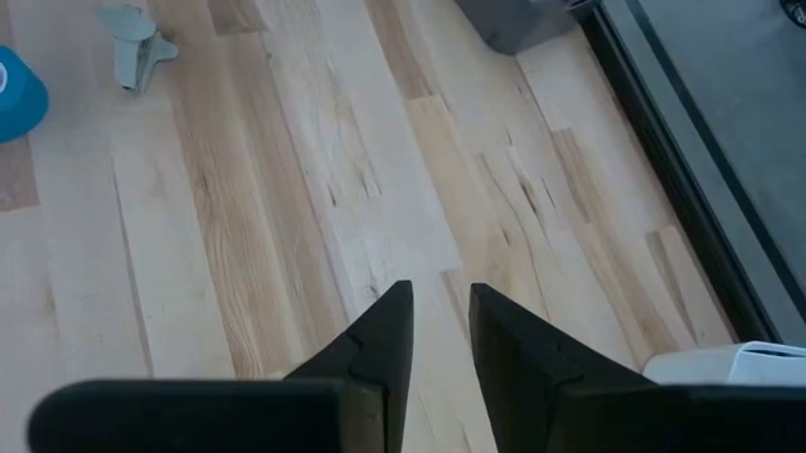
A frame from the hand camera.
Input: Which way must the roll at (23, 93) move to reach the white bin at (757, 363), left or right?
Output: right
Input: Relative to where the white bin at (757, 363) is in the frame, is the roll at (23, 93) up or down?
Output: up
